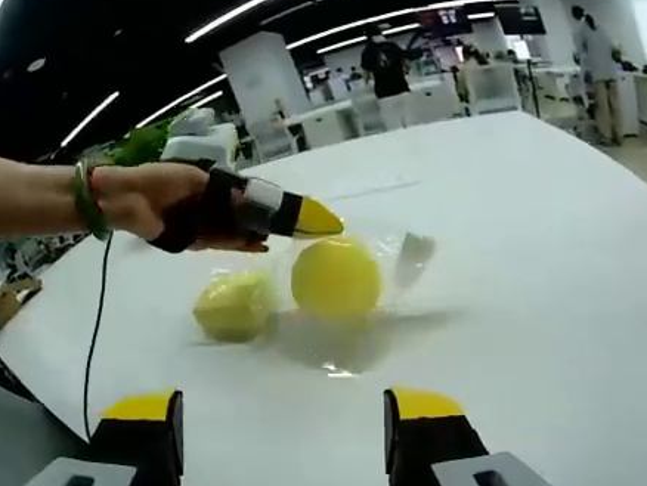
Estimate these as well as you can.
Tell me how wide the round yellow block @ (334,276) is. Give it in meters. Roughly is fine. About 0.08m
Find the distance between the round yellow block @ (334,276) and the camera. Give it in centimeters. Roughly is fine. About 27cm
